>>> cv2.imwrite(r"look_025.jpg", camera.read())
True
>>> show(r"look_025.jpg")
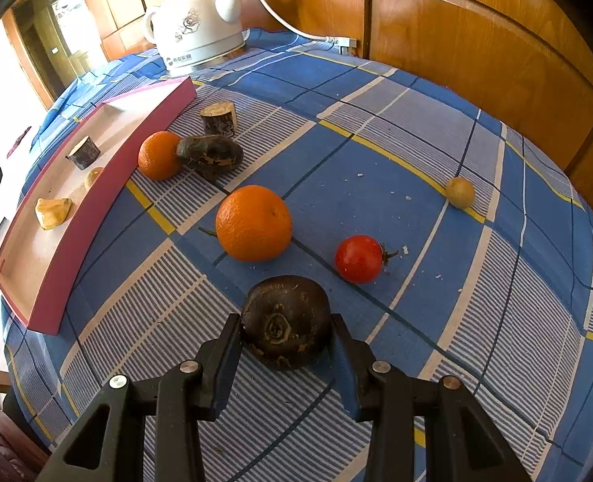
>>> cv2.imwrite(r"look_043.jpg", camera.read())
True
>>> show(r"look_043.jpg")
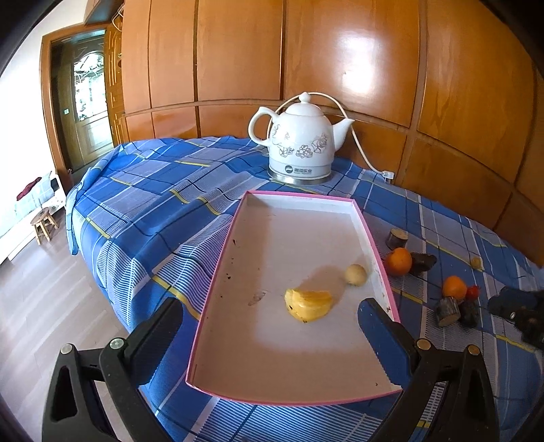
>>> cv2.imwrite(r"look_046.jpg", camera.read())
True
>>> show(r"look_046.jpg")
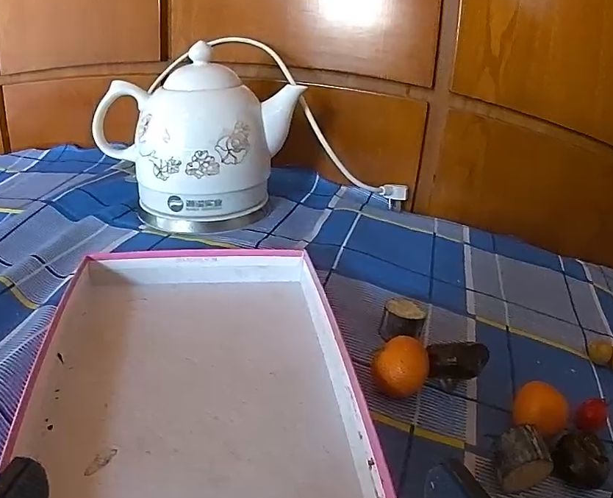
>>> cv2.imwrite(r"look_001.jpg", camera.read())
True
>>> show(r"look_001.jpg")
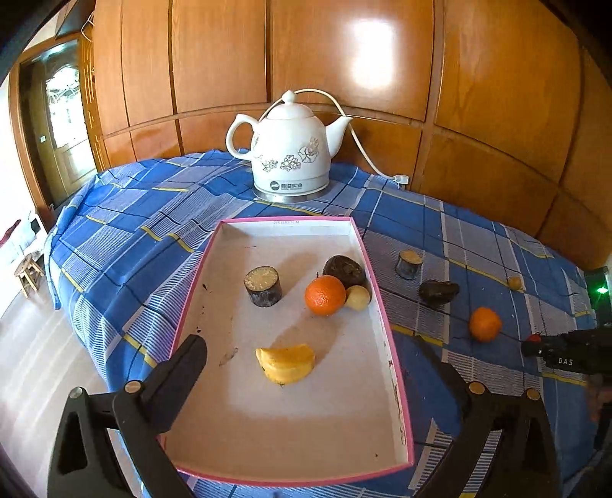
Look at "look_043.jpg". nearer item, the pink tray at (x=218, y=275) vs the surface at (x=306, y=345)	the surface at (x=306, y=345)
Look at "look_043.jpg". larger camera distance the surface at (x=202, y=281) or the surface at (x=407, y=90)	the surface at (x=407, y=90)
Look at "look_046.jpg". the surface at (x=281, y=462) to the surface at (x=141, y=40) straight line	24.6in
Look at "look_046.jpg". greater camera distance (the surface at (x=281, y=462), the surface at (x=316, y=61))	the surface at (x=316, y=61)
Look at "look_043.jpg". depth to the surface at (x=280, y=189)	16.5in
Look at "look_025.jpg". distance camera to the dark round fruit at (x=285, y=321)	4.0in
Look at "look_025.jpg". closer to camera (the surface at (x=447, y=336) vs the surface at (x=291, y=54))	the surface at (x=447, y=336)
